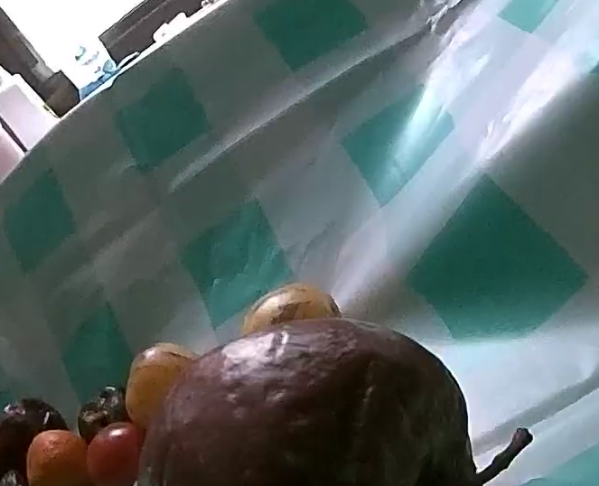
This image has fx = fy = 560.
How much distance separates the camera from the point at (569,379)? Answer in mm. The depth is 158 mm.
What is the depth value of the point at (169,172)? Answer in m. Maybe 0.338 m.
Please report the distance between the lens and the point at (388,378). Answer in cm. The point at (388,378) sits about 8.6 cm away.
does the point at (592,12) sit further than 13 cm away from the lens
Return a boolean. true
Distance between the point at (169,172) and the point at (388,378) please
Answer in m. Looks like 0.277 m.
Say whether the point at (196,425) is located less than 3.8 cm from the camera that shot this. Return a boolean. false
